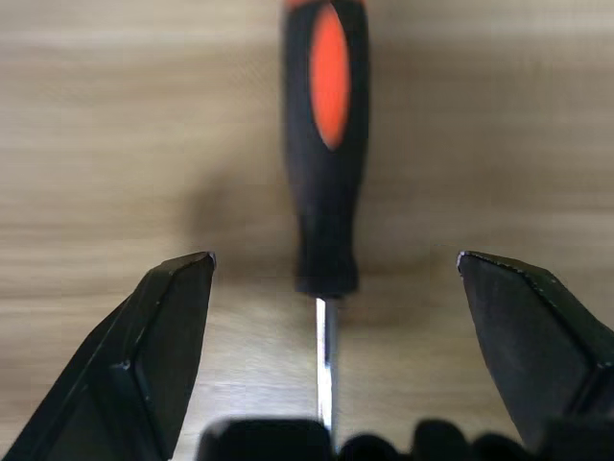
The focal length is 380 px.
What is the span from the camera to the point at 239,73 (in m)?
0.122

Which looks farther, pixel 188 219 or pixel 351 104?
pixel 188 219

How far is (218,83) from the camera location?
123 millimetres

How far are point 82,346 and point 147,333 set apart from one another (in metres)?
0.010

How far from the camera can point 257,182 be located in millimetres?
123

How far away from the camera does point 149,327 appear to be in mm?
66

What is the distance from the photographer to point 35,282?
0.125 m

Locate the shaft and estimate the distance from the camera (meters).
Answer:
(326,345), 0.122 meters

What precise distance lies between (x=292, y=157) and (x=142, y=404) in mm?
72

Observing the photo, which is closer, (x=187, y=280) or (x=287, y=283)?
(x=187, y=280)

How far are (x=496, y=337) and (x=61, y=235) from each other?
0.436ft

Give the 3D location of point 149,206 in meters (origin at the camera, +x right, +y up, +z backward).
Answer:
(-0.052, 0.008, -0.125)

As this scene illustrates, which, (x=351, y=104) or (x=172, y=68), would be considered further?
(x=172, y=68)

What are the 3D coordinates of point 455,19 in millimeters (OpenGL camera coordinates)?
(49, 70, -123)

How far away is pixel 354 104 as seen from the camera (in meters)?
0.104

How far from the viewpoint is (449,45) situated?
0.404ft

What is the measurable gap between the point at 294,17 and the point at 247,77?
2.5 centimetres

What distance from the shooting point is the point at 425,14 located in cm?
12.3
